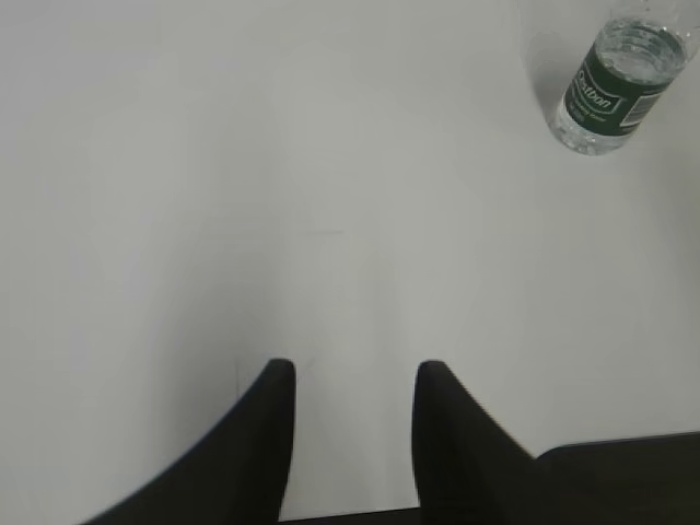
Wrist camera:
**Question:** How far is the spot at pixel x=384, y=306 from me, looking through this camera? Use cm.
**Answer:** around 35.0 cm

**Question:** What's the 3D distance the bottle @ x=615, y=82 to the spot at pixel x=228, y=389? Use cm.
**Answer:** around 30.8 cm

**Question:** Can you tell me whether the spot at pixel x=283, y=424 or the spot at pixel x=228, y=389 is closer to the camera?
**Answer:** the spot at pixel x=283, y=424

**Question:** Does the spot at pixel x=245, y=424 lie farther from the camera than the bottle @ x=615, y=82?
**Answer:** no

